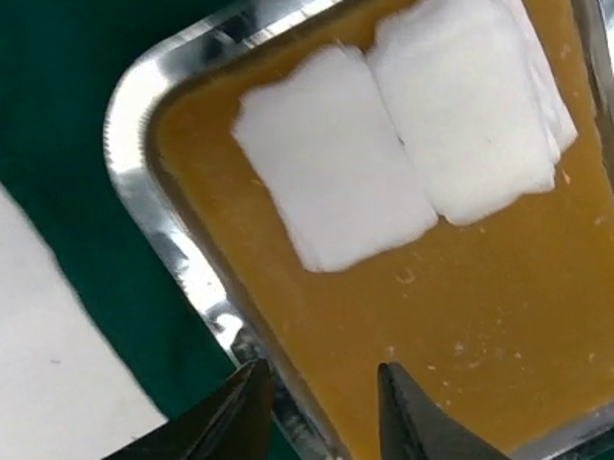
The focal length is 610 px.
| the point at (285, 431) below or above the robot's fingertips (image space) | below |
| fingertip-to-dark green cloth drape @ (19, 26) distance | 14.5 cm |
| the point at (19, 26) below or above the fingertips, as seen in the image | above |
